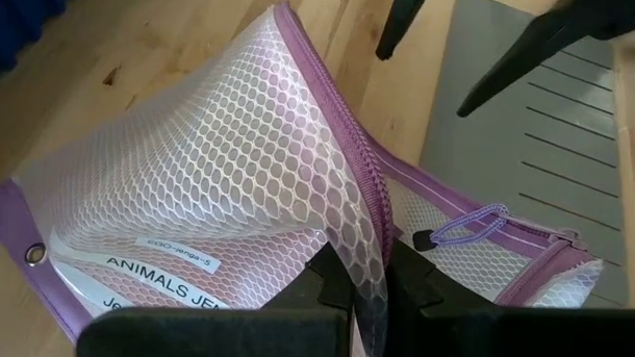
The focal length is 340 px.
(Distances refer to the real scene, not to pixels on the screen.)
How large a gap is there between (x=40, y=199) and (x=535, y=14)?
0.513 m

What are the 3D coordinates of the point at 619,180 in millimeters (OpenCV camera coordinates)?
(285, 2, 307)

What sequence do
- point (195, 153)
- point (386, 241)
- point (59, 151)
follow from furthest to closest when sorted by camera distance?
point (59, 151)
point (195, 153)
point (386, 241)

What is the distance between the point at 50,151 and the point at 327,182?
256 millimetres

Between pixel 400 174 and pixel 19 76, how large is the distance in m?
0.311

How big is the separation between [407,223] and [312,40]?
196 mm

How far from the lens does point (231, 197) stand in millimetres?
112

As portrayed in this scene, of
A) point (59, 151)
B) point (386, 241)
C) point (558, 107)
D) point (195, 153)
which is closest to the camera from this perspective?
point (386, 241)

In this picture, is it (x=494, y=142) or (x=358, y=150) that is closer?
(x=358, y=150)

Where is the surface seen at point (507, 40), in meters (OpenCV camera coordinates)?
(0.208, -0.152, 0.364)

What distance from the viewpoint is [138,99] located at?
275 millimetres

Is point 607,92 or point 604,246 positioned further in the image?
point 607,92

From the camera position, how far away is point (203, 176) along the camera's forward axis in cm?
12.1

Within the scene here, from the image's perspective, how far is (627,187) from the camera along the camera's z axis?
305 millimetres

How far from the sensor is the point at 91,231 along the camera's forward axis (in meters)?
0.176

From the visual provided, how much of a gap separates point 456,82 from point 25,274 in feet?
1.221

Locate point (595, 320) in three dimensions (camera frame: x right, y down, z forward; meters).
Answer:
(0.029, 0.015, 0.034)

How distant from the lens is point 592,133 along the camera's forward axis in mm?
327

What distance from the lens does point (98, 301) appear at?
0.629ft

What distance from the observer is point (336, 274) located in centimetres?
7.1

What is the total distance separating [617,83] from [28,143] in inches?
21.97

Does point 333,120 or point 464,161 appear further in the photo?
point 464,161

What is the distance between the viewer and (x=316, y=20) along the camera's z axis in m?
0.335
